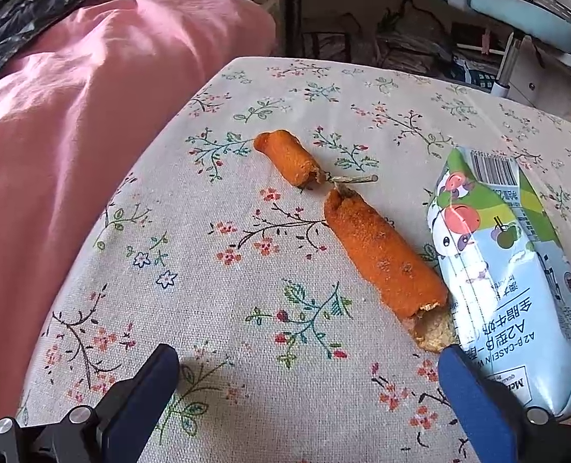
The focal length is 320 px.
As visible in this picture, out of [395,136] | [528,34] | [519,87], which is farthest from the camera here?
[519,87]

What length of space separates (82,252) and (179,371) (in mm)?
87

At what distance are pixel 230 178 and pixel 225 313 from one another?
0.274 ft

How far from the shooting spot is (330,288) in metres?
0.133

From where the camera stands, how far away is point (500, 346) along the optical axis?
86mm

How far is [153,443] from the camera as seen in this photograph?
89 millimetres

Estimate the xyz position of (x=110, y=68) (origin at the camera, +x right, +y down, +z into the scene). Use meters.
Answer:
(-0.150, -0.140, 0.216)

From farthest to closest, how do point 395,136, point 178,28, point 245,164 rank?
1. point 178,28
2. point 395,136
3. point 245,164

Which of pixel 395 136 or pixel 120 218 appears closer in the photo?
pixel 120 218

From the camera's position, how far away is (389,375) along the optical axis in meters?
0.107

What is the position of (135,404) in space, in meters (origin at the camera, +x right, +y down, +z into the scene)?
(-0.043, 0.047, 0.073)

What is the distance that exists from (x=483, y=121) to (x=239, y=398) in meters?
0.284

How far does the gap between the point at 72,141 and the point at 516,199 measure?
25.5cm

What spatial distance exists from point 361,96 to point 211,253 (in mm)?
185

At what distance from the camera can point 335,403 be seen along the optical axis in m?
0.101

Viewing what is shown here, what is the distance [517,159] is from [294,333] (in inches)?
8.70

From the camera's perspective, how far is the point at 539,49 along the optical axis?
57.9cm

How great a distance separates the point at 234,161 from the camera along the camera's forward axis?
188mm

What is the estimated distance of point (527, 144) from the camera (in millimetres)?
217

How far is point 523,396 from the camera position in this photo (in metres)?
0.069

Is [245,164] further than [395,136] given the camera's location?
No

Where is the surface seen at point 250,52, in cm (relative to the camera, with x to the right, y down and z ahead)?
(-5.1, -24.7, 38.9)

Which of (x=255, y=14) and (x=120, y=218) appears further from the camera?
(x=255, y=14)
